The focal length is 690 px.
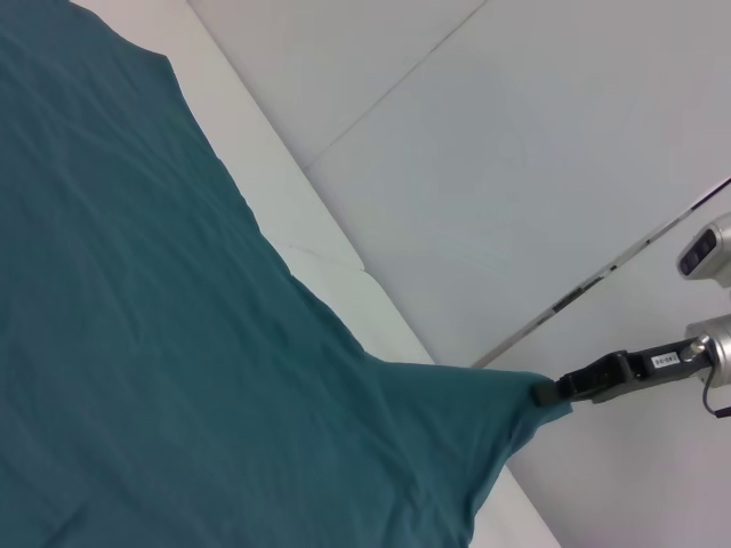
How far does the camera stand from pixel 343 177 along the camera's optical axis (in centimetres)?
97.9

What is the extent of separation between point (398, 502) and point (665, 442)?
42.6cm

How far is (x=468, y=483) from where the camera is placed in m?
0.58

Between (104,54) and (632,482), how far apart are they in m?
0.71

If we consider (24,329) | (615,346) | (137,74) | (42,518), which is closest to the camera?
(42,518)

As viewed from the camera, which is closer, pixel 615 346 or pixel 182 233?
pixel 182 233

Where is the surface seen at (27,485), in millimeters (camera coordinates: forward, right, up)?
(272, -128, -80)

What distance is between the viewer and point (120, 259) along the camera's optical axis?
437 mm

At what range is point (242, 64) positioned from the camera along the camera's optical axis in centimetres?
106.5

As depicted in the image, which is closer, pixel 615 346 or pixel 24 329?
pixel 24 329

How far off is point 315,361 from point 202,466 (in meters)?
0.20

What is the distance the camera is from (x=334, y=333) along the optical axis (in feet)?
2.01

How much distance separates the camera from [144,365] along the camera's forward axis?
38.4 centimetres

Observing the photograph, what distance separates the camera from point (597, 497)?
0.80m

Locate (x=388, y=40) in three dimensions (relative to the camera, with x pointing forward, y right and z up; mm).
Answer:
(956, 42, 326)

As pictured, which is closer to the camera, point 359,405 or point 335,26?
point 359,405

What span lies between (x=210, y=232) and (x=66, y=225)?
0.17 meters

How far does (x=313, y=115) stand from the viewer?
100.6 cm

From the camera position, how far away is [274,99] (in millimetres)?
1038

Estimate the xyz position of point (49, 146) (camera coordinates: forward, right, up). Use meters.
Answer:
(0.461, -0.202, 0.087)

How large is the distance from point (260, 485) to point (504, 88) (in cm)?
64.2

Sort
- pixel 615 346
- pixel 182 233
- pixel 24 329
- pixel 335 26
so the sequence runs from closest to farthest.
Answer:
pixel 24 329 < pixel 182 233 < pixel 615 346 < pixel 335 26

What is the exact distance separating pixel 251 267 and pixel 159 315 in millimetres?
172
